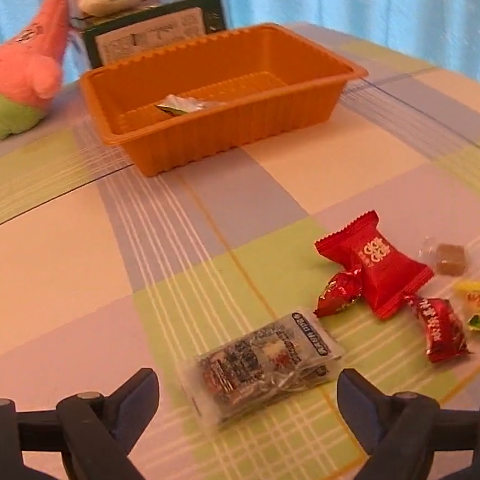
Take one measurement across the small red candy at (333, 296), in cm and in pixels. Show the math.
Physical size ~ 3.6 cm
Opposite edges: (314, 312), (359, 277)
Size in the image = sqrt((359 - 314)**2 + (312 - 277)**2) = 57 px
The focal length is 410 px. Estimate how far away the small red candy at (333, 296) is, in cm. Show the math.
Distance from the camera = focal length * physical size / size in the image = 410 * 3.6 / 57 = 25.9 cm
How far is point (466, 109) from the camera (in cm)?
43.4
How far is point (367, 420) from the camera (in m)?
0.105
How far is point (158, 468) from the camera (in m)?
0.199
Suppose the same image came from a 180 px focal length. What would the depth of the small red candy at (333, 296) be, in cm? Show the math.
Distance from the camera = focal length * physical size / size in the image = 180 * 3.6 / 57 = 11.4 cm
